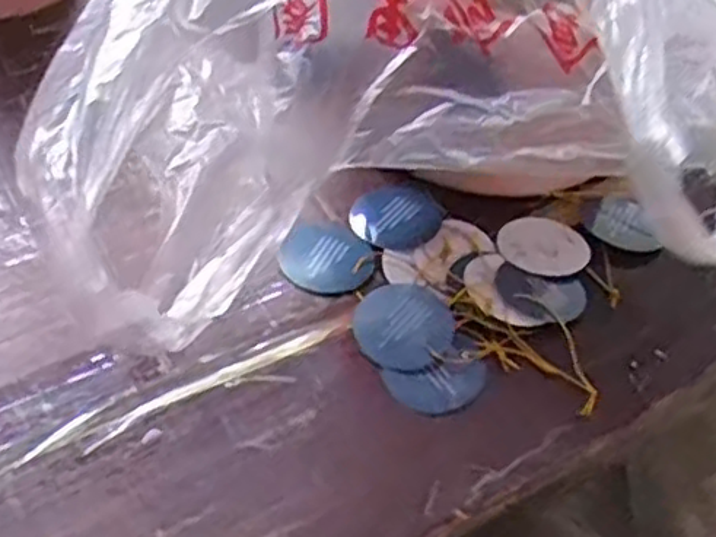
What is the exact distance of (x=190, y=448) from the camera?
16.13 inches

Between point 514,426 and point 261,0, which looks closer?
point 261,0

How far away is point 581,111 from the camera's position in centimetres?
34.6

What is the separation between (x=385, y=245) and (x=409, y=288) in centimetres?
3.7

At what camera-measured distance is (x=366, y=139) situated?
1.068 ft

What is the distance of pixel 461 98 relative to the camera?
1.111 feet

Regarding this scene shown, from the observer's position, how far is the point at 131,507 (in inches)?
15.28

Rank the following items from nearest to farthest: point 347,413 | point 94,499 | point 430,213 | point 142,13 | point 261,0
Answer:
point 142,13 < point 261,0 < point 94,499 < point 347,413 < point 430,213

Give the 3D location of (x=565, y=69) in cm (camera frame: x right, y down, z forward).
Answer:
(8.3, -7.9, 35.2)

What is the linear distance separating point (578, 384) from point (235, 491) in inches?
7.15

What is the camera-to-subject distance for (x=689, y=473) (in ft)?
1.965

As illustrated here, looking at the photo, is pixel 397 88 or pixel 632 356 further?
pixel 632 356

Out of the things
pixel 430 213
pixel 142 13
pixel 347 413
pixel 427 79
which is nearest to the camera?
pixel 142 13

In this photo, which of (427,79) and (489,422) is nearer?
(427,79)

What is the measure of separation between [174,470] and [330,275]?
0.455 feet

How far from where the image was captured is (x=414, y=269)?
49.5 centimetres

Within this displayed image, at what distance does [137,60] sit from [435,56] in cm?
12.7

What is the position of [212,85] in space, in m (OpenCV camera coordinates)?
(-0.060, -0.075, 0.361)

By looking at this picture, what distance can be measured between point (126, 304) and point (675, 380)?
1.079 feet

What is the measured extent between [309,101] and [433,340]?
177 millimetres

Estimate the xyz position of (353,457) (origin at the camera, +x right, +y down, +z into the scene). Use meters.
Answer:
(-0.002, 0.090, 0.417)

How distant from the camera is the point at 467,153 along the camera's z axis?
328 mm

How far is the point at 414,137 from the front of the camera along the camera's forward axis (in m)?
0.329
